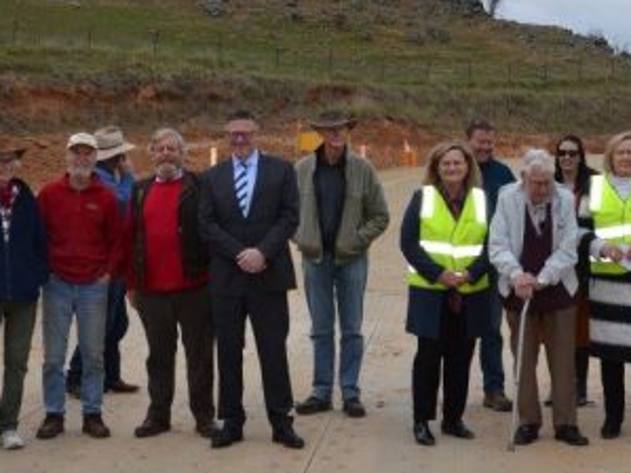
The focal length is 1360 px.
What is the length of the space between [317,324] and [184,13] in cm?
6337

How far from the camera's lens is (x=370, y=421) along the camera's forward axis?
26.3 ft

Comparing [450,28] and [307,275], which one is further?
[450,28]

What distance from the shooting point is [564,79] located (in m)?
62.2

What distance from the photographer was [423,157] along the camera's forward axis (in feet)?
133

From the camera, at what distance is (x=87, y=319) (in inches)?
308

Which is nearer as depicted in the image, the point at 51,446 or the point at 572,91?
the point at 51,446

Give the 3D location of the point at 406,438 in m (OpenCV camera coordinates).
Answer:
(0.50, 1.11, 7.52)

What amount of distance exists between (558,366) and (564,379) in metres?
0.08

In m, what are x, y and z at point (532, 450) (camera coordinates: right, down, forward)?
(1.15, 1.13, 7.16)

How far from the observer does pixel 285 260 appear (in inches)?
297

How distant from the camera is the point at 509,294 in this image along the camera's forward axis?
742 centimetres

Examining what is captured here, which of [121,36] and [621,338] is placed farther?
[121,36]

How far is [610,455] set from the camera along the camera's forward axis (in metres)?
7.01

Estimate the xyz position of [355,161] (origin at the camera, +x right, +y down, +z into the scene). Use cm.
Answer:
(25, -46, 828)

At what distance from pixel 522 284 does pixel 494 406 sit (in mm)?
1448

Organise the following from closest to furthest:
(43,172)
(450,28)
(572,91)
(43,172), (572,91), (450,28)

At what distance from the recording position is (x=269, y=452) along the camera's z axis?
7222mm

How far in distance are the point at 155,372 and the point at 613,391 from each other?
8.39ft

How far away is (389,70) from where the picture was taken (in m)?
57.3

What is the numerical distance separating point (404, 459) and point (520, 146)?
3961 cm

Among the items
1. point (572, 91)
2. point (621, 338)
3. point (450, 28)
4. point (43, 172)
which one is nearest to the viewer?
point (621, 338)

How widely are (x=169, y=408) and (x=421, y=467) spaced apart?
1.70 m
